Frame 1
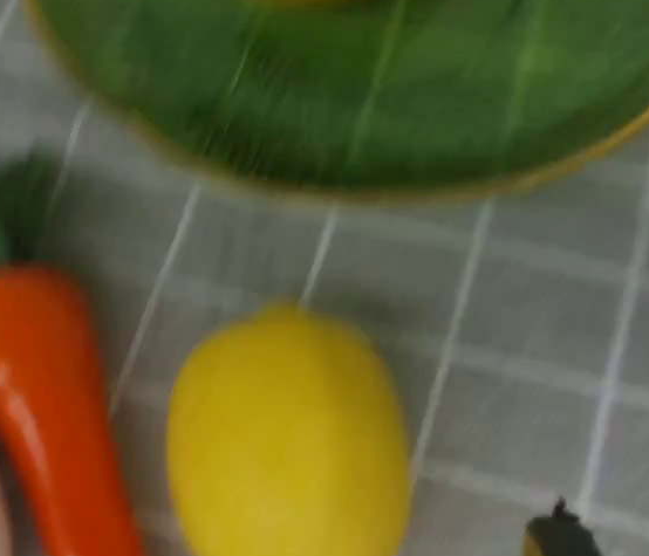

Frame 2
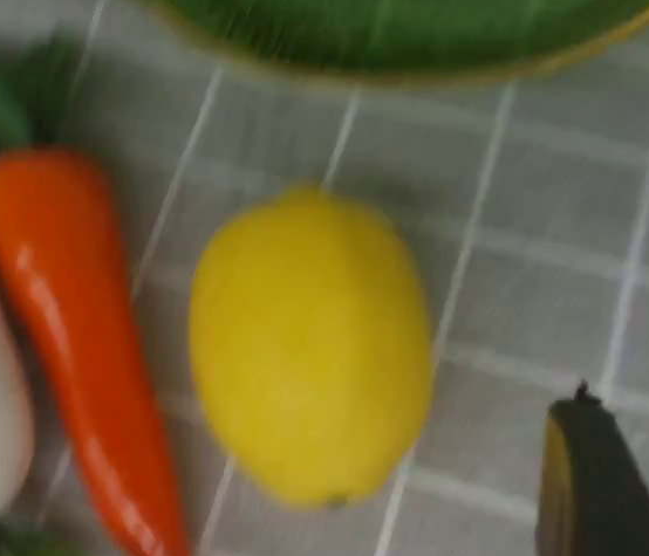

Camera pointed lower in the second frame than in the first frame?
yes

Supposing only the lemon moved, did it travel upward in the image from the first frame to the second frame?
yes

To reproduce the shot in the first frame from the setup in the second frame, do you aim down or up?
up

